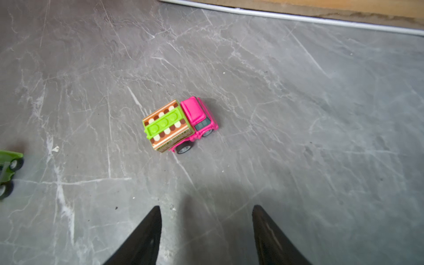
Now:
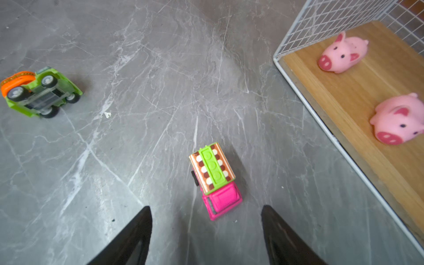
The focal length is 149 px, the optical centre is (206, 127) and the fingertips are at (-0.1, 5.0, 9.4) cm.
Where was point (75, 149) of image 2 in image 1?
[48, 194]
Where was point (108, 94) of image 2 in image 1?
[45, 135]
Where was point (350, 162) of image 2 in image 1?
[259, 14]
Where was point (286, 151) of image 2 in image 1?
[210, 49]
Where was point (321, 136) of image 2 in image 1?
[228, 17]
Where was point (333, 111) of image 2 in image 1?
out of view
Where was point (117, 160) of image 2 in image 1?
[88, 169]
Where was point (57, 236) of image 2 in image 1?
[81, 258]
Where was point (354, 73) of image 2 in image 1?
out of view
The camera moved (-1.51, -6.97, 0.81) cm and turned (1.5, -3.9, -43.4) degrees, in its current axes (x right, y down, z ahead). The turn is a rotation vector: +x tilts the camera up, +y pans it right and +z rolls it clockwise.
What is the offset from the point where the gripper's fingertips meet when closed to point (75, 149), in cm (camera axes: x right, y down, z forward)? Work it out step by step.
In image 1: (48, 194)
Lens distortion: small
Without the rotation = (48, 194) rotated by (-1.5, 3.9, 43.4) degrees = (64, 78)
Parallax in y = 78 − 149 = -71 px
Pixels from centre = 78 − 127 = -49 px
Depth = (focal length × move down − pixels from centre × move ahead) / parallax = (149 × (-6.97) − (-49) × 0.81) / (-71) = (-1038.53 − (-39.69)) / (-71) = -998.84 / (-71) = 14.1 cm
Right of the camera ≈ -12.5 cm
Down from the camera ≈ 1.9 cm
From the fingertips = (right, down, depth) − fingertips = (-12.5, 1.9, 14.1) − (-0.1, 5.0, 9.4) = (-12.4, -3.1, 4.7) cm
Would closing now pinch that exact spot? no
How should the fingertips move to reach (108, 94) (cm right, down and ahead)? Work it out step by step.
In image 1: (45, 135)
Lens distortion: small
Without the rotation = (45, 135) rotated by (-1.5, 3.9, 43.4) degrees = (100, 36)
Parallax in y = 36 − 94 = -58 px
Pixels from centre = 36 − 127 = -91 px
Depth = (focal length × move down − pixels from centre × move ahead) / parallax = (149 × (-6.97) − (-91) × 0.81) / (-58) = (-1038.53 − (-73.71)) / (-58) = -964.82 / (-58) = 16.6 cm
Right of the camera ≈ -10.9 cm
Down from the camera ≈ -3.5 cm
From the fingertips = (right, down, depth) − fingertips = (-10.9, -3.5, 16.6) − (-0.1, 5.0, 9.4) = (-10.8, -8.5, 7.2) cm
Would closing now pinch that exact spot? no
